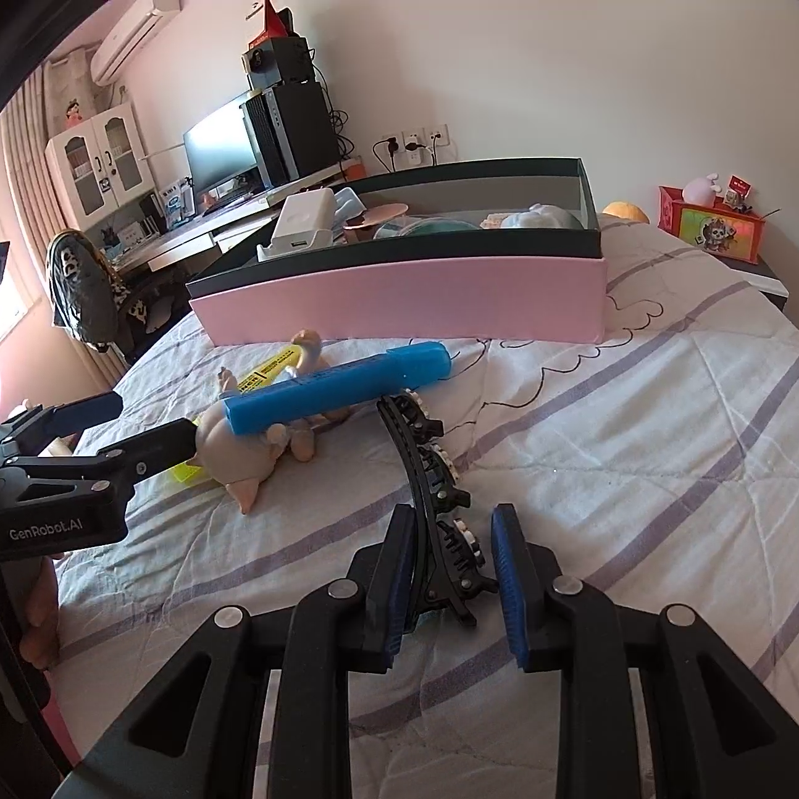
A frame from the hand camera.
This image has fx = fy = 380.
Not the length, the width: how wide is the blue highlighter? 0.7 in
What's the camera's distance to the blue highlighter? 6.2 in
